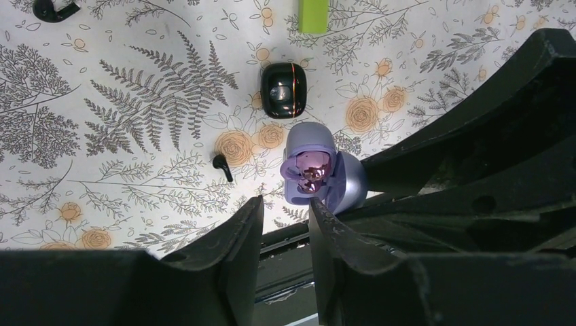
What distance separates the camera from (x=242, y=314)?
8.4cm

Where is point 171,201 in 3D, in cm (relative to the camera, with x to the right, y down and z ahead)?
(-12.6, 3.8, 31.0)

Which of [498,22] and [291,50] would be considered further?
[498,22]

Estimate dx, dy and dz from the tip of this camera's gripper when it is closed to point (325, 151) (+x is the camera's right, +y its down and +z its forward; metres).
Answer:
(0.021, -0.026, 0.005)

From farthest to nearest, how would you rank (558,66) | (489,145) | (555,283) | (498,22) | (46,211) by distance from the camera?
(498,22)
(46,211)
(489,145)
(558,66)
(555,283)

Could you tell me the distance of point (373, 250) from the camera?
8.1 cm

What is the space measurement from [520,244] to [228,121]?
249 millimetres

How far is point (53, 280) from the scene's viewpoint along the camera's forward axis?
0.104 ft

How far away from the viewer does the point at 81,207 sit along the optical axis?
0.290 metres

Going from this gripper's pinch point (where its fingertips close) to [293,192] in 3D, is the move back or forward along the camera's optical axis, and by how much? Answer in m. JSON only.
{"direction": "forward", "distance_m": 0.035}

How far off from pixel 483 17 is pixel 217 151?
0.330 meters

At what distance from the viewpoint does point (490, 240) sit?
13.5 cm

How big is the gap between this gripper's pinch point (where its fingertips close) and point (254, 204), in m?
0.025

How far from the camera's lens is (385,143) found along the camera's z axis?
35.0 centimetres

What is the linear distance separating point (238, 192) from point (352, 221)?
0.192 m

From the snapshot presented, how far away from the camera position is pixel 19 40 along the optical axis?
0.768ft

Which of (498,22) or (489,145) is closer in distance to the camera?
(489,145)

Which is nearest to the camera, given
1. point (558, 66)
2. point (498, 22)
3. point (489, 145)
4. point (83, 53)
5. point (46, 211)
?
point (558, 66)

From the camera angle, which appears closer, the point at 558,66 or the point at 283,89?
the point at 558,66

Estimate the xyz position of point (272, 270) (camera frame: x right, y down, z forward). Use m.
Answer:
(-0.022, 0.134, 0.374)

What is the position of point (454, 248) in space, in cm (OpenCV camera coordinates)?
(8.1, 4.0, 14.1)

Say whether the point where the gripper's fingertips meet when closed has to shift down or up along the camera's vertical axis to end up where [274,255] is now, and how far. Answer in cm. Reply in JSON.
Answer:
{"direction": "down", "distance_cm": 9.4}

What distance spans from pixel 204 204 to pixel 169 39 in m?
0.168

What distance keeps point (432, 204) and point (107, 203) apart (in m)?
0.300

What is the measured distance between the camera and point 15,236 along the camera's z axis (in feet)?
0.933

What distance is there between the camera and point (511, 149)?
137 mm

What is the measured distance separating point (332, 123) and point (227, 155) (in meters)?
0.119
